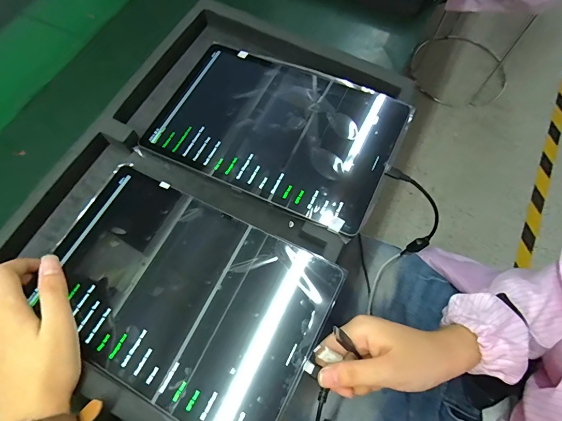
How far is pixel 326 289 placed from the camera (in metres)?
0.30

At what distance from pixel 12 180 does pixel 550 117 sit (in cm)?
172.0

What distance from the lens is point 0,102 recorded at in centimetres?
50.9

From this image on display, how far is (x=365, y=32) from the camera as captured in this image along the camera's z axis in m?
0.47

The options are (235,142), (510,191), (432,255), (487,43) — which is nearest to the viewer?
(235,142)

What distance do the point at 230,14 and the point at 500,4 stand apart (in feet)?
2.92

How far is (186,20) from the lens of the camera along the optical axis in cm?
41.3

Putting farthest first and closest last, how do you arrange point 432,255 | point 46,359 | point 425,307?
point 432,255, point 425,307, point 46,359

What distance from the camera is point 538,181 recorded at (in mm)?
1216

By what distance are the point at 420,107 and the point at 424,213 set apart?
0.42 metres

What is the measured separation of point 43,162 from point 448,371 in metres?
0.50

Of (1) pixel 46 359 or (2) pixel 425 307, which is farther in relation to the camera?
(2) pixel 425 307

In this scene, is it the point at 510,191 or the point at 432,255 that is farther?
the point at 510,191

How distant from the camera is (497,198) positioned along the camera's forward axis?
1.21 m

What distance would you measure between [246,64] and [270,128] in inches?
3.96

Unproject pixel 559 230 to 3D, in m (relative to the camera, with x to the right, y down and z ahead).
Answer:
(0.937, 0.067, 1.145)

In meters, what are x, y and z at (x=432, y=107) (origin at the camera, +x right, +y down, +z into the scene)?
(0.575, -0.392, 1.290)

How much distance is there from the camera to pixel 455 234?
112.3cm

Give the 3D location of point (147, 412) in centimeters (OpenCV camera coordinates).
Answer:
(-10.4, 15.8, 26.5)

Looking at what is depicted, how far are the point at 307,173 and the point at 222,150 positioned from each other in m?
0.09

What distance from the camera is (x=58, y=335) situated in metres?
0.26

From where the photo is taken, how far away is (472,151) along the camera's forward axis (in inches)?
49.85
